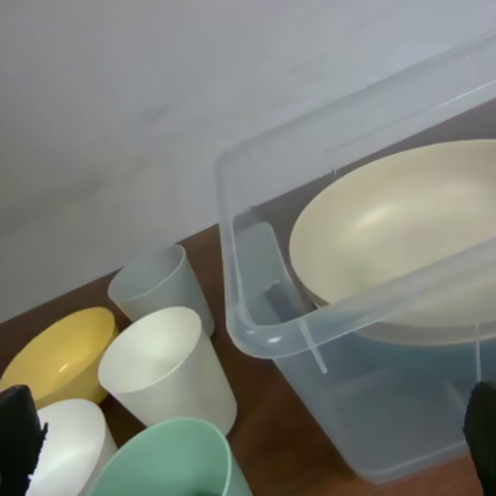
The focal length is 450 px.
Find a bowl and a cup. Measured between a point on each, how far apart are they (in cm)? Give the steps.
Bowl: at (55, 364), depth ≈ 45.3 cm
Cup: at (183, 387), depth ≈ 27.0 cm
Offset across the image ≈ 16.5 cm
Depth offset = 45.3 - 27.0 = 18.3 cm
Total distance = sqrt(offset across the image^2 + depth offset^2) = sqrt(16.5^2 + 18.3^2) = 24.6 cm
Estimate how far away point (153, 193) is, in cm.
60.3
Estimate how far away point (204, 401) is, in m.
0.284
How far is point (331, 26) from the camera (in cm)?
53.9
